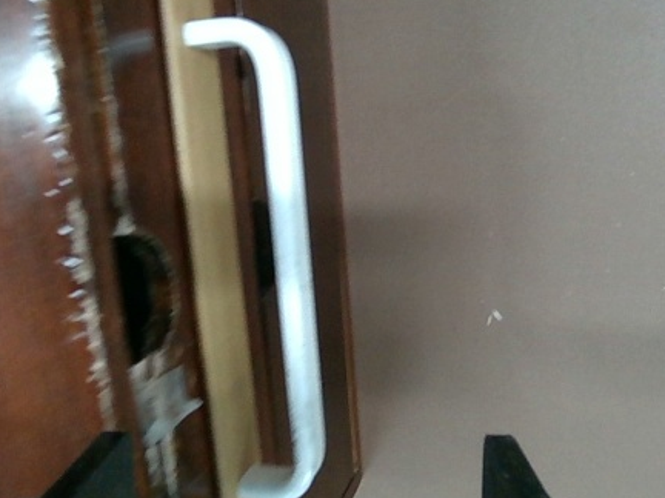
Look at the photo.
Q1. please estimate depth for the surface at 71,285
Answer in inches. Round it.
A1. About 6 in.

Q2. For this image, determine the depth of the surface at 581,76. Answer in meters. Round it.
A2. About 0.29 m.

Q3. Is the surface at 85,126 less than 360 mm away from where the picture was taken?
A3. Yes.

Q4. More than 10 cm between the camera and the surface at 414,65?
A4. Yes.

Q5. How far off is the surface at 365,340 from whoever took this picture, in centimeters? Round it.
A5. About 36 cm.

